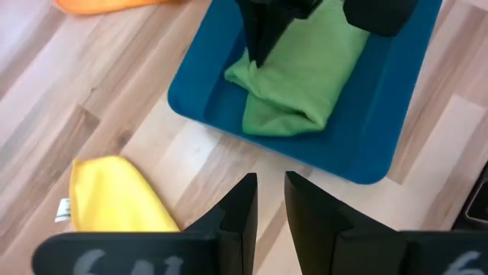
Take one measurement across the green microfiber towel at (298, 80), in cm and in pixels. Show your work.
Actual size ≈ 15.5 cm
Endpoints: (243, 116), (368, 36)
Size in pixels = √((368 − 243)² + (116 − 36)²) = 148 px
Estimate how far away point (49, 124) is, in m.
0.291
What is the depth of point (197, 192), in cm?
25.7
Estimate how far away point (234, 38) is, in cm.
26.8
